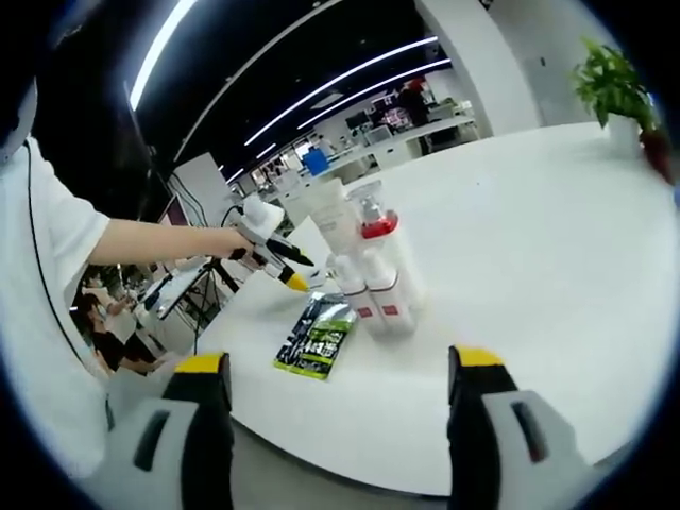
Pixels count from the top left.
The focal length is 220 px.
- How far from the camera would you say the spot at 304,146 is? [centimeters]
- About 506.9 cm.
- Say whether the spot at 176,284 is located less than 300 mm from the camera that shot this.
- No.
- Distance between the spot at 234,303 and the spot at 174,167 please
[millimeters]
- About 4627 mm.
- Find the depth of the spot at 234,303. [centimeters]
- About 58.6 cm.
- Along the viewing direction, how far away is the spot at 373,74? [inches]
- About 159.0 in.
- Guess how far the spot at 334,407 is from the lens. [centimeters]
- About 20.3 cm.
